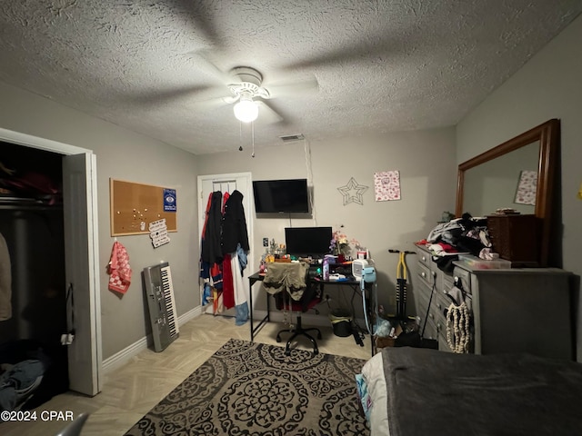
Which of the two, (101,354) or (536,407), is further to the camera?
(101,354)

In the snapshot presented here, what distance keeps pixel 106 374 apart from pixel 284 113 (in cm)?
298

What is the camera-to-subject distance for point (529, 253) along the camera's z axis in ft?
4.36

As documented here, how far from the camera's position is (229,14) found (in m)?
1.06

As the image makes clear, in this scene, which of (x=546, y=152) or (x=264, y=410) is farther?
(x=264, y=410)

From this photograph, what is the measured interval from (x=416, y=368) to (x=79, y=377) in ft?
8.50

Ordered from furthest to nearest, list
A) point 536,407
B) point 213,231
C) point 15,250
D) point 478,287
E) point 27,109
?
point 213,231 > point 15,250 > point 27,109 > point 478,287 > point 536,407

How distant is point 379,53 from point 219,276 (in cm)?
308

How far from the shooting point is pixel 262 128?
8.18ft

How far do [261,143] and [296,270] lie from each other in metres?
1.77

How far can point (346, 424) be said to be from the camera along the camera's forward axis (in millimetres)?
1540

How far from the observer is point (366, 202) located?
2.81 meters

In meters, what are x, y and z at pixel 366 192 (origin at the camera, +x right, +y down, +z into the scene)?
(0.94, -0.33, 2.81)

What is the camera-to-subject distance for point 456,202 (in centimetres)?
249

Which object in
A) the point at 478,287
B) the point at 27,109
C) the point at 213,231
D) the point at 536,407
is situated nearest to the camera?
the point at 536,407

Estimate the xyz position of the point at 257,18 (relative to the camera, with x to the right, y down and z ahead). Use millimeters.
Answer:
(-162, -972, 1087)

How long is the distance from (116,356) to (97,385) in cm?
39

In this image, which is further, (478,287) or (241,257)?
(241,257)

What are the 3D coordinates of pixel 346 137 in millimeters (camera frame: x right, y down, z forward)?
(701, -1026, 2844)

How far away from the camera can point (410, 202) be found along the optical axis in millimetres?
2666

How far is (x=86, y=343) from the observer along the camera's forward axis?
72.6 inches

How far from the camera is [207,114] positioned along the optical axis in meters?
2.12

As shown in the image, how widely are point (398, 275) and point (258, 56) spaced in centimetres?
256
